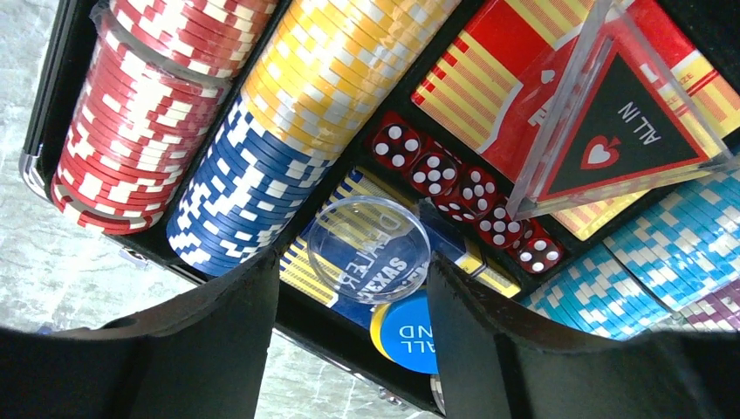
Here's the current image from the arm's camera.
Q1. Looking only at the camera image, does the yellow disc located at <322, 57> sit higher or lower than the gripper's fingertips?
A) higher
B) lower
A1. A

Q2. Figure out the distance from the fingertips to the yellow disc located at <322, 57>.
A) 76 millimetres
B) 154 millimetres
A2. A

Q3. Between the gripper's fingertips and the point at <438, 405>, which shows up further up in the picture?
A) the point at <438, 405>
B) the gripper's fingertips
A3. B

